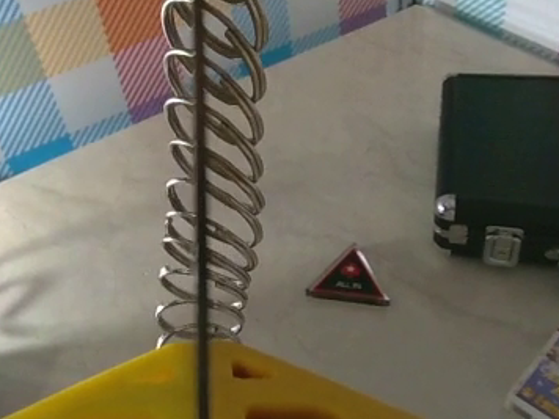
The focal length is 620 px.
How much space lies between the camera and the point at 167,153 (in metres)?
0.718

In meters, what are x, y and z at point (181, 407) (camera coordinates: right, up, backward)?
(-0.011, -0.022, -0.072)

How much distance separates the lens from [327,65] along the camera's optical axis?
0.821 m

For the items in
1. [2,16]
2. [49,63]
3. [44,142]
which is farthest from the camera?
[44,142]

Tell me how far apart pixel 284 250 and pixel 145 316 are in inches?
5.60

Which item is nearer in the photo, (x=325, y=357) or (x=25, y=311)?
(x=325, y=357)

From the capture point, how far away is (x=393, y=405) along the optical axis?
0.476 metres

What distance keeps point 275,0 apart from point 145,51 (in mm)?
203

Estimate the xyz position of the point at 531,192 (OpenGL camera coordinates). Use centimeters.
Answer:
(19.8, 1.6, -52.2)

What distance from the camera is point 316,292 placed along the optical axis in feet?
1.795

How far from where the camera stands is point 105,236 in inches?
24.68

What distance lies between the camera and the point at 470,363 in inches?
19.51

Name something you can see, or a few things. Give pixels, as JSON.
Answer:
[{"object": "keyring", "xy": [349, 278]}]

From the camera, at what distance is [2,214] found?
2.193 feet

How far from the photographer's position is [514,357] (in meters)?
0.496

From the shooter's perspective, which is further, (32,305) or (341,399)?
(32,305)

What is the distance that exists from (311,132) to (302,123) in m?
0.023

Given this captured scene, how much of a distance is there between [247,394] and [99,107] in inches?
30.38
